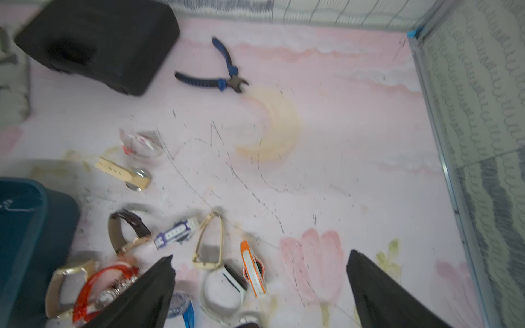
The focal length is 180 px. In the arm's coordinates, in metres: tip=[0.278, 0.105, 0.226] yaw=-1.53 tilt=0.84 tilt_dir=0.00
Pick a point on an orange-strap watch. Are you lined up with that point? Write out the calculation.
Orange-strap watch: at (253, 270)
Spot straight below the gripper: (254, 246)
Offset right in the image ≈ -0.002 m
Offset up in the image ≈ -0.026 m
Image right, in the arm's axes = (cos(yaw), sin(yaw)) = (cos(-1.53), sin(-1.53)) = (0.041, -0.999)
Image up, in the arm's axes = (-sin(yaw), cos(yaw)) = (0.999, 0.041)
Move = offset right × image right + offset up × image up = -0.002 × (0.041, -0.999) + (-0.026) × (0.999, 0.041) = (-0.026, 0.001) m
Goal = tip + move = (0.278, 0.105) + (-0.026, 0.001) = (0.252, 0.106) m
Length of the move = √((-0.026)² + 0.001²) = 0.026 m
Lined up (within 0.02 m)? 0.026 ≥ 0.02, so no
